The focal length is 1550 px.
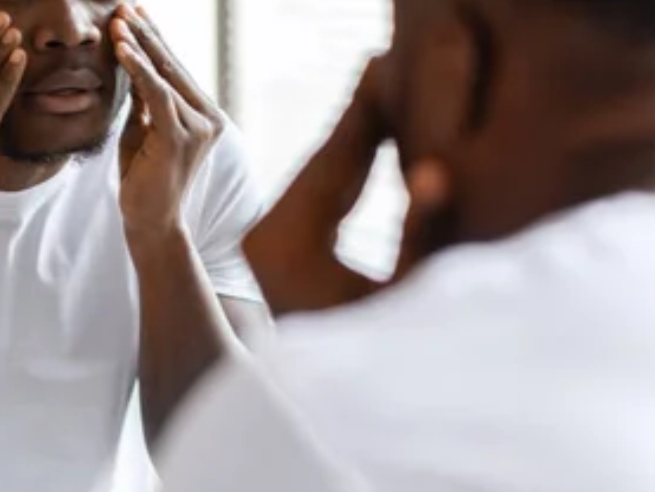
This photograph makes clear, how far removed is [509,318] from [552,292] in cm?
1

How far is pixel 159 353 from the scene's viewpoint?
95 centimetres

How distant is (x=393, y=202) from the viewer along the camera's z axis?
2.41ft

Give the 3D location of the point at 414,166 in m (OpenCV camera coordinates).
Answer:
(0.03, -0.03, 0.55)

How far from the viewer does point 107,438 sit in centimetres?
94

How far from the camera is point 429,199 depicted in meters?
0.54

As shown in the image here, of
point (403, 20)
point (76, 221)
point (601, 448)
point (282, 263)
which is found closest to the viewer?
point (601, 448)

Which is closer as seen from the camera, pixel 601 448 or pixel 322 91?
pixel 601 448

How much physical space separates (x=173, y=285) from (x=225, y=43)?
6.0 inches

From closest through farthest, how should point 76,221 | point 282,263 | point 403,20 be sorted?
point 403,20, point 282,263, point 76,221

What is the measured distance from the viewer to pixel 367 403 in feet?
1.47

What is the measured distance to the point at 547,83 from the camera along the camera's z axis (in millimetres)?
491

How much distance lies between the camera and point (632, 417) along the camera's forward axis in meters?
0.43

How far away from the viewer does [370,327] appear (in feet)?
1.52

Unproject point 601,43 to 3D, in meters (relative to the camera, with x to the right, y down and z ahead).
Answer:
(0.08, -0.06, 0.48)

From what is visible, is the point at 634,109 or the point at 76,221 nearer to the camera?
the point at 634,109

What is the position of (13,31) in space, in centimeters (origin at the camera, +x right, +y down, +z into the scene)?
(-18, -12, 87)

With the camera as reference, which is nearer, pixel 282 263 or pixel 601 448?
pixel 601 448

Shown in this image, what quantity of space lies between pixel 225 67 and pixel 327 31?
2.8 inches

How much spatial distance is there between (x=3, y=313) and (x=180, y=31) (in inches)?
7.9

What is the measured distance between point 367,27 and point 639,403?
57 centimetres

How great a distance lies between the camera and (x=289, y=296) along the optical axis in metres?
0.71

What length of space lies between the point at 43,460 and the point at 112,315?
0.10 meters
